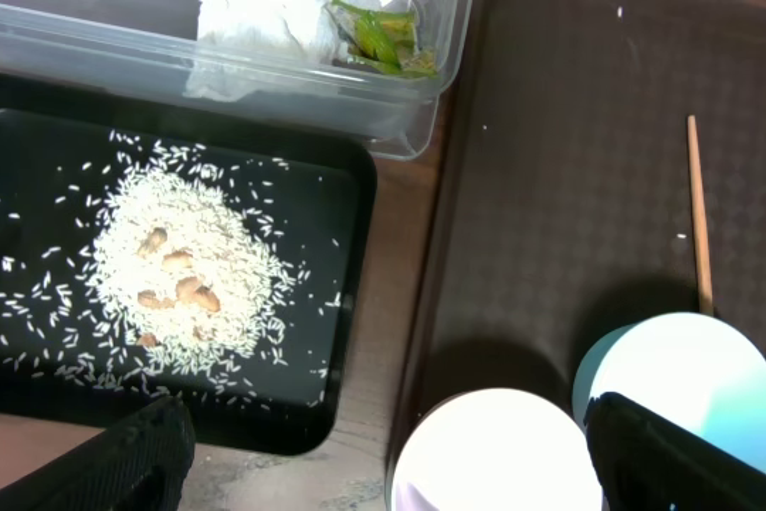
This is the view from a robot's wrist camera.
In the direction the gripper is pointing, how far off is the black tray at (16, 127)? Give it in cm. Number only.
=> 23.7
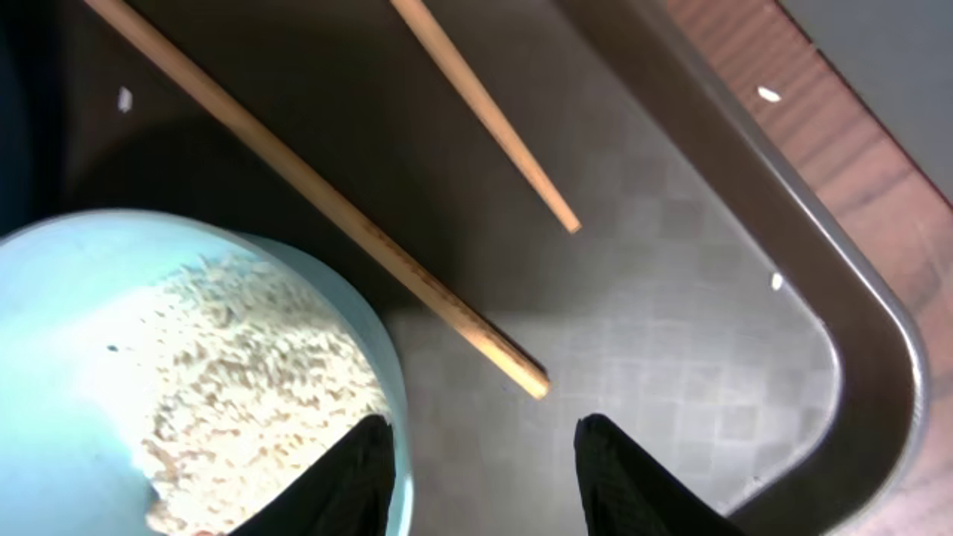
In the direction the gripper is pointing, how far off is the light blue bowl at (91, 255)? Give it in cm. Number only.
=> 3.7
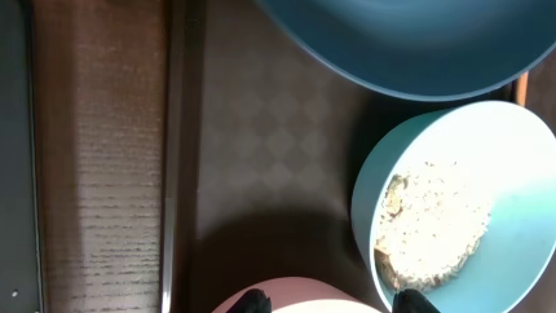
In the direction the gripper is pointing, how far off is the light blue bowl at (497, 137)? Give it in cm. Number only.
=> 13.7
